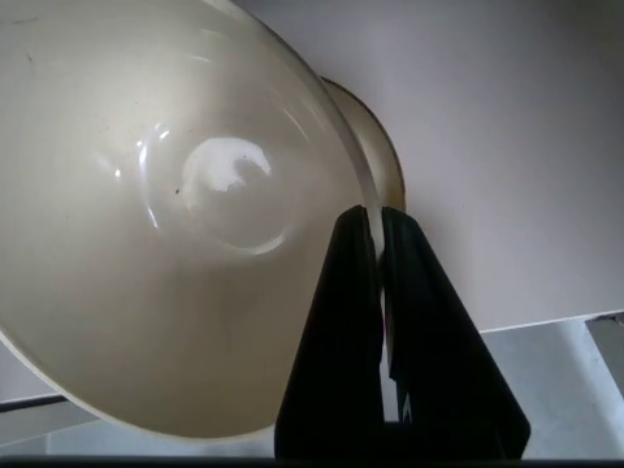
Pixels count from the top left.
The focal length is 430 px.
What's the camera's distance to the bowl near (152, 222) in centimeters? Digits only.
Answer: 18.4
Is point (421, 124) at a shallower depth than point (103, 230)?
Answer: no
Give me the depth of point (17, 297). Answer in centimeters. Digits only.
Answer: 15.8
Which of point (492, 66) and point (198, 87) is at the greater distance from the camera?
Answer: point (492, 66)
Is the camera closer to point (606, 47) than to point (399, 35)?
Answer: yes
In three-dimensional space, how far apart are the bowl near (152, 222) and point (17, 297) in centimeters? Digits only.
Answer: 5.3
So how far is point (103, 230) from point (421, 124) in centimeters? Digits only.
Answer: 15.2
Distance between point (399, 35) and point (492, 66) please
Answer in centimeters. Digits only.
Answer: 5.3
